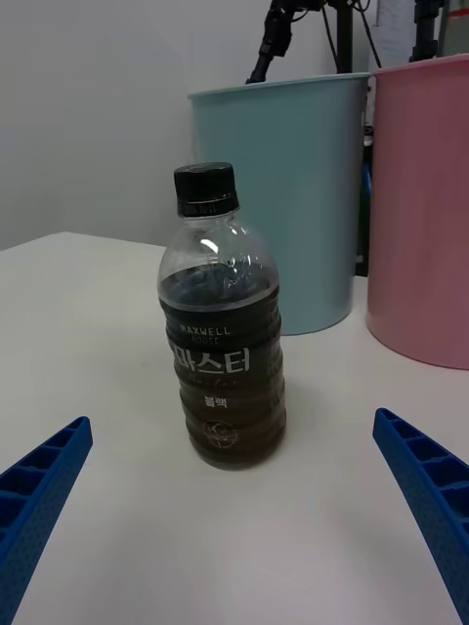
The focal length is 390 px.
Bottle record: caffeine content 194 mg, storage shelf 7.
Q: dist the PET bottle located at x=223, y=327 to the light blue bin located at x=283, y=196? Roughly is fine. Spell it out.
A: seventeen centimetres
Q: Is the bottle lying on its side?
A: No, the bottle is standing upright.
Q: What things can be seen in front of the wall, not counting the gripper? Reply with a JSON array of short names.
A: ["bottle", "light blue bin", "pink bin", "white table", "black robot parts and cables"]
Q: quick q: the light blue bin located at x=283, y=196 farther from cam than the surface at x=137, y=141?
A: no
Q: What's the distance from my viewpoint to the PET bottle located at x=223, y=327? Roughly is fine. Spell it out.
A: nineteen centimetres
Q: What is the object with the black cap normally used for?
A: It is normally used for holding a drink.
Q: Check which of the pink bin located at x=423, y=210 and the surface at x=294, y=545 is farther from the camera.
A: the pink bin located at x=423, y=210
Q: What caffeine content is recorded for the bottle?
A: The recorded caffeine content is 194 mg.
